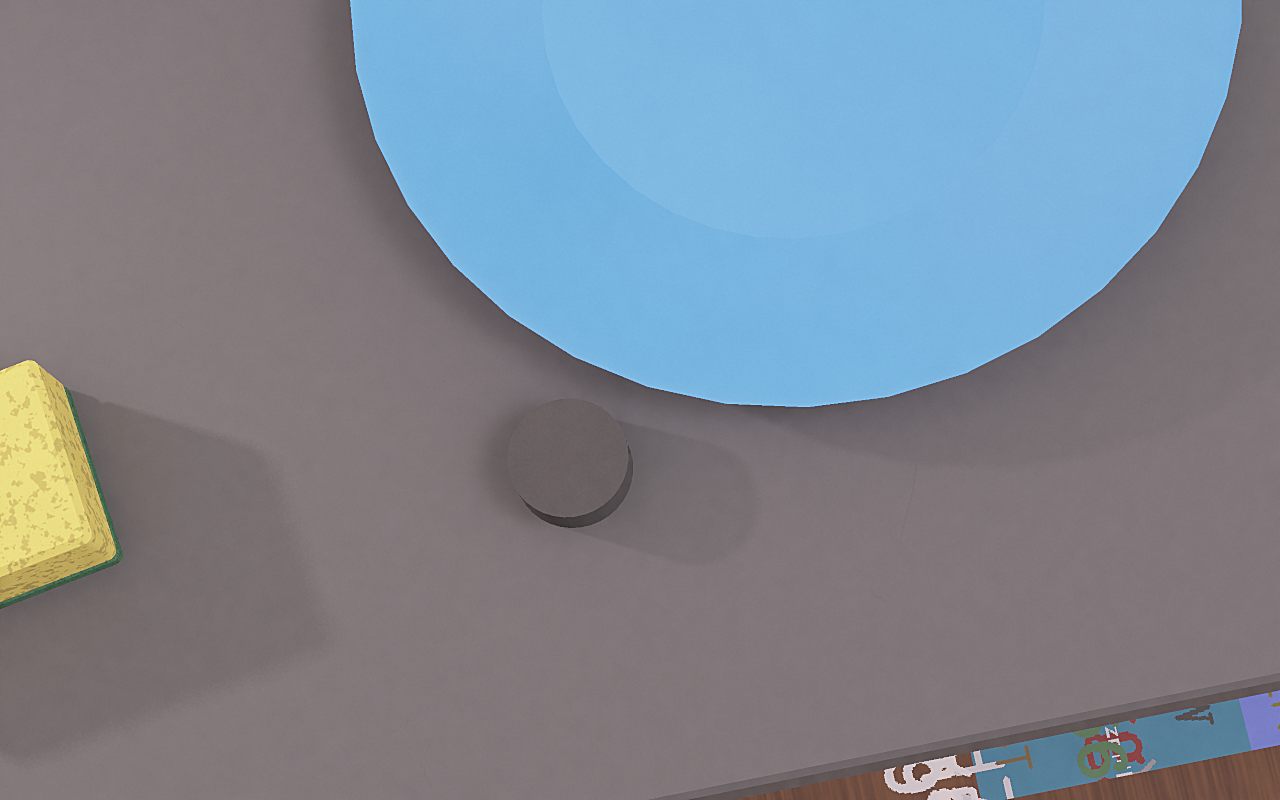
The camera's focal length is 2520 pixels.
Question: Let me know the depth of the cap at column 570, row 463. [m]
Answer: 0.713

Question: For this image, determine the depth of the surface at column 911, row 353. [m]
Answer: 0.710

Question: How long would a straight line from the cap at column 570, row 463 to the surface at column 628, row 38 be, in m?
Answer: 0.134

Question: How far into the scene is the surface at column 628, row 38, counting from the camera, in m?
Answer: 0.756

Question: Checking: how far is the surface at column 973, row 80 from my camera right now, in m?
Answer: 0.744

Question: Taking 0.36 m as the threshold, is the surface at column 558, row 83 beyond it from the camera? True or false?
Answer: true

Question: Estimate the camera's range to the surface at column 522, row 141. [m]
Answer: 0.745

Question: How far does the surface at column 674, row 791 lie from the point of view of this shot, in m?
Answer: 0.704

